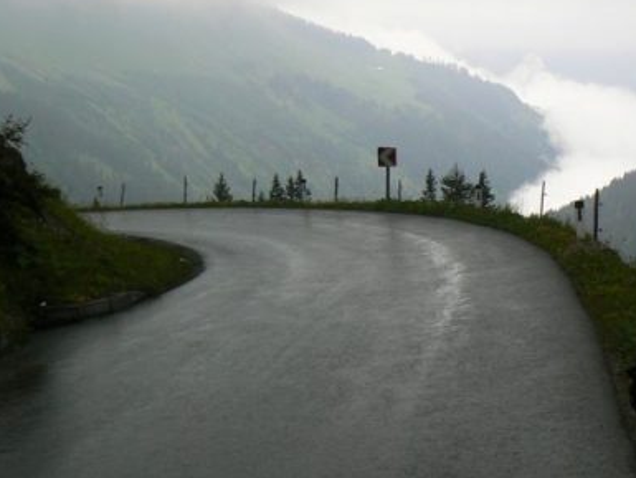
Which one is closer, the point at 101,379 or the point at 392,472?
the point at 392,472

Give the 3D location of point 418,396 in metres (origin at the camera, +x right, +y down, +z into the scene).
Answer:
(0.96, 1.49, 9.05)

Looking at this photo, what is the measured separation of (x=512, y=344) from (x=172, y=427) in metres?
4.76

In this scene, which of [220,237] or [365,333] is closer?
[365,333]

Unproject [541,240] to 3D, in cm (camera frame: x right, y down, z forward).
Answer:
(578, 6, 2426)

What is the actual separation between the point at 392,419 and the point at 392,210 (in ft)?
98.9

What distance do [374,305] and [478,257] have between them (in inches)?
284

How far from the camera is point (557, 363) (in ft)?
34.0

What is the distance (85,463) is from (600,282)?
11.2m

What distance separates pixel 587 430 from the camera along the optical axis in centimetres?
778

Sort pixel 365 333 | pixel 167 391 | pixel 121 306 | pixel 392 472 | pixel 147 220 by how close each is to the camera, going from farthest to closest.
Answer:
1. pixel 147 220
2. pixel 121 306
3. pixel 365 333
4. pixel 167 391
5. pixel 392 472

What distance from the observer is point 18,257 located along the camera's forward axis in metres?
15.0

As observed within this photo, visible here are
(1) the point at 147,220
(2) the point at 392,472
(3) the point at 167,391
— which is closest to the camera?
(2) the point at 392,472

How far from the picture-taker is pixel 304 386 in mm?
9576

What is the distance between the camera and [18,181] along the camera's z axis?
17.3m

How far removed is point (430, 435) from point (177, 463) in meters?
1.98

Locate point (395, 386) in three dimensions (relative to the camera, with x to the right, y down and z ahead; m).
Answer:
(0.78, 1.46, 9.46)

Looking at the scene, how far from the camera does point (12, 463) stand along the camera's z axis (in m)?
7.54

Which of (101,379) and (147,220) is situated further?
(147,220)

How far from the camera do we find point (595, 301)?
14.4 meters

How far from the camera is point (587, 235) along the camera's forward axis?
962 inches

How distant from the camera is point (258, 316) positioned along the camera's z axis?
13918mm

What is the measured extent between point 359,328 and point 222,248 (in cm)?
1265
